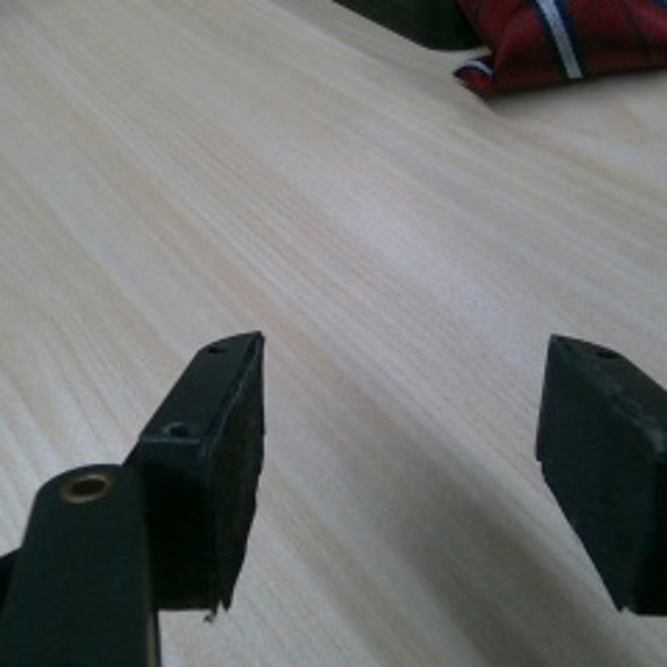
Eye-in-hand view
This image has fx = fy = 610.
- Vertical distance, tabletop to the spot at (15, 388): 0 inches
